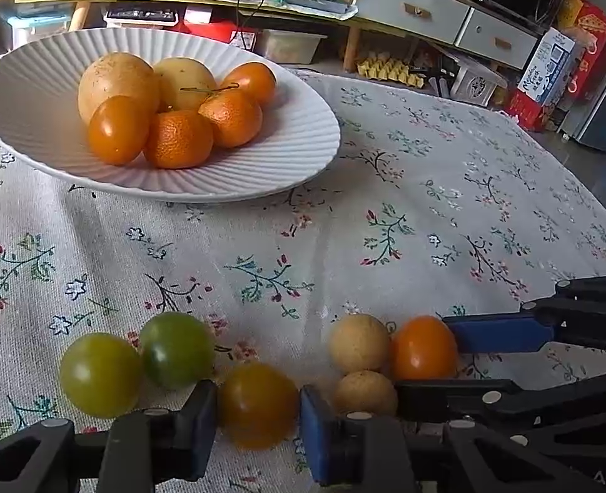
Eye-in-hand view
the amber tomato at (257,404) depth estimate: 13.4 cm.
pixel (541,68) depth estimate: 165.9 cm.
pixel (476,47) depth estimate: 153.9 cm.
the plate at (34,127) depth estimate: 20.1 cm.
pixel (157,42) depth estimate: 30.6 cm.
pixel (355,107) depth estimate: 40.7 cm.
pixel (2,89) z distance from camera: 20.4 cm.
